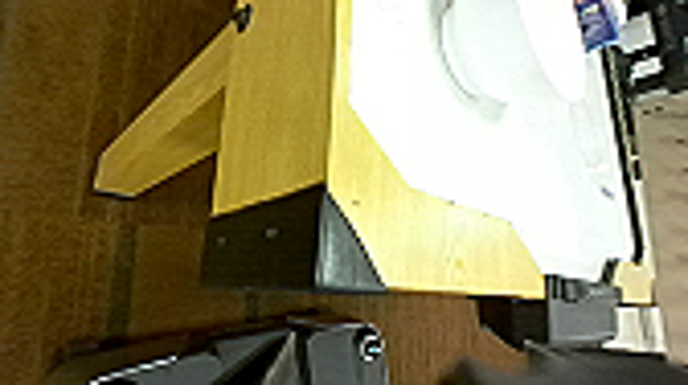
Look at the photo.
From where this photo was taken, how far away is point [288, 43]?
1: 35.5 cm 2: 24.9 cm 3: 12.3 cm 4: 17.5 cm
2
Work out how far point [542, 59] is from point [92, 137].
1: 89.1 cm 2: 142.2 cm 3: 55.8 cm 4: 226.9 cm
1
Can you tell me which is farther away, point [92, 137] or point [542, 59]?
1: point [542, 59] 2: point [92, 137]
2
In this picture, how far from the camera is point [305, 329]?
1: 124.3 cm 2: 83.3 cm 3: 185.6 cm
2
